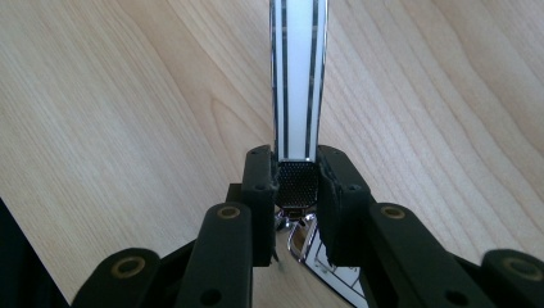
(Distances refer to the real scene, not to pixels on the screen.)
What's the distance between the spot at (384, 135) and the spot at (128, 130)? Use a full sentence. The spot at (384, 135) and the spot at (128, 130) sit about 128 mm from each other.
Which is nearer to us in this shot, the spot at (384, 135) or the spot at (289, 53)? Use a full sentence. Of the spot at (289, 53) and the spot at (384, 135), the one nearer the lens is the spot at (289, 53).
Depth of the spot at (85, 275) from the viewer? Use a full sentence. The spot at (85, 275) appears at a camera distance of 147 mm.
